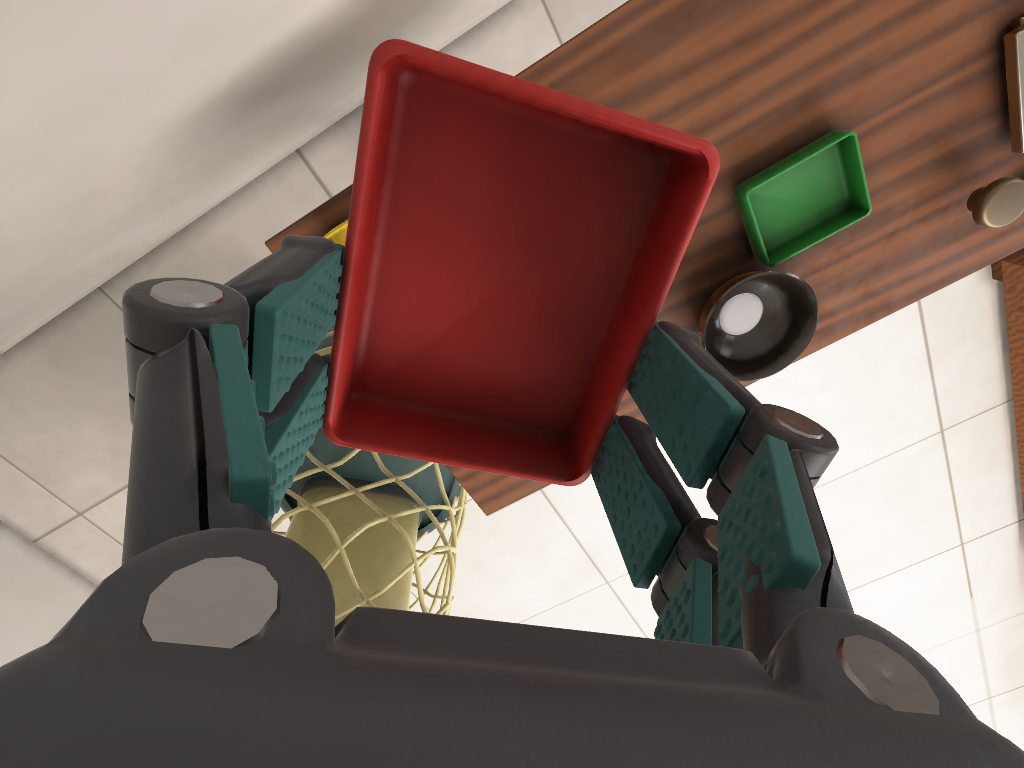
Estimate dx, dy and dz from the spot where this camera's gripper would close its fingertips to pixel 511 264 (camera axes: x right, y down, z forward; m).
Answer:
(0.007, -0.036, 0.016)

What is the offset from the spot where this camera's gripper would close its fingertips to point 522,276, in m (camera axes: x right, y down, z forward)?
(0.010, -0.033, 0.018)

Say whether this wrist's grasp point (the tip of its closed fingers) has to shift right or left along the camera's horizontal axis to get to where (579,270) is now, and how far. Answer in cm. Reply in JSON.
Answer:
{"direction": "right", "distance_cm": 2.6}

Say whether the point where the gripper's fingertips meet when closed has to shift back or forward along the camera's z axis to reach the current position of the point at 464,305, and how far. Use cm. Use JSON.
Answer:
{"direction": "forward", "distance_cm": 2.0}

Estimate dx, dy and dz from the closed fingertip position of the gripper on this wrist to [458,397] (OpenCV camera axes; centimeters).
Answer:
(-1.0, 0.2, 3.4)

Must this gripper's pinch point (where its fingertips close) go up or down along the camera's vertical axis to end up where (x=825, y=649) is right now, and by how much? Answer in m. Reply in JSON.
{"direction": "down", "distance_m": 0.022}

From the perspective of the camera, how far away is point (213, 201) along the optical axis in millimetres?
1085

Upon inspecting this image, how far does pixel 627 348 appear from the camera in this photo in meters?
0.138

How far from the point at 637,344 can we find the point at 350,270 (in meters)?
0.074

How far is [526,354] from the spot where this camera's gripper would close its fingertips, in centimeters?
3.3

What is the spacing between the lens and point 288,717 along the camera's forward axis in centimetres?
2.9

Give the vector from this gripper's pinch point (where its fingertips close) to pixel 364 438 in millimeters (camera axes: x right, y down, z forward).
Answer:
(-34, 13, 15)

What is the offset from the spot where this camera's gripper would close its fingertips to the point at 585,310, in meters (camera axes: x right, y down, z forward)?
(0.029, -0.024, 0.024)

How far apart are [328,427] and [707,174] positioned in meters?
0.113

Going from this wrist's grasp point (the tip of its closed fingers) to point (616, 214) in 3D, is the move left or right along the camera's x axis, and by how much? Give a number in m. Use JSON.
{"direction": "right", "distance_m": 0.036}

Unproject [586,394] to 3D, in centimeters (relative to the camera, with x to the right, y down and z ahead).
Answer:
(2.4, 0.3, 16.3)

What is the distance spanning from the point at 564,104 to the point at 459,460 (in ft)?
0.306

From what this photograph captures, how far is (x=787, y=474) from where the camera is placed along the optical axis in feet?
0.257

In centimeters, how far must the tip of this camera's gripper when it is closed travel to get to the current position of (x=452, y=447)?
3.0

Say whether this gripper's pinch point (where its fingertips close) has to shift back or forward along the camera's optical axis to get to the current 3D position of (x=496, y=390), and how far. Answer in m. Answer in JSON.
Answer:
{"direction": "forward", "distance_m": 0.034}
